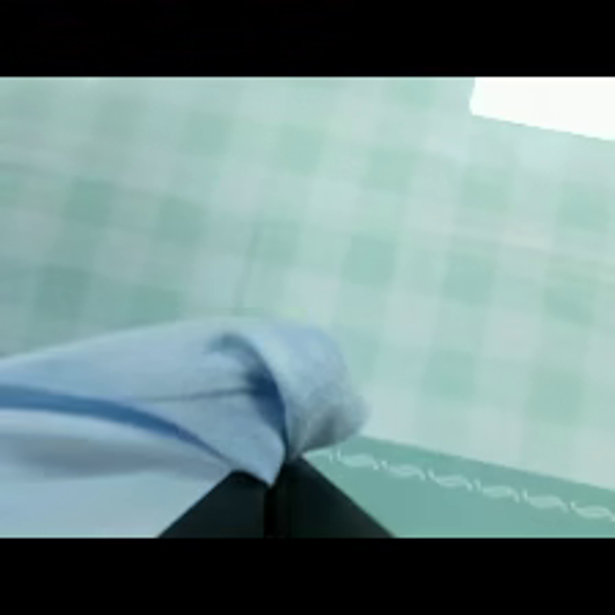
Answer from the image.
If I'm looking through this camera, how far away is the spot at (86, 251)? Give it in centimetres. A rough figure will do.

53 cm.

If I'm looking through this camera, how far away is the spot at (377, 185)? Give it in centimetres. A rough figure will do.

53 cm.

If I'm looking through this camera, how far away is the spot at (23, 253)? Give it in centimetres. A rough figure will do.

53 cm.

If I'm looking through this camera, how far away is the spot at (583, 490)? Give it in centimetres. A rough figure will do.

48 cm.

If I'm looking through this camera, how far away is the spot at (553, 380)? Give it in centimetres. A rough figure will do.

50 cm.

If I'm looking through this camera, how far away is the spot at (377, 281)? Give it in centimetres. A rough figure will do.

52 cm.

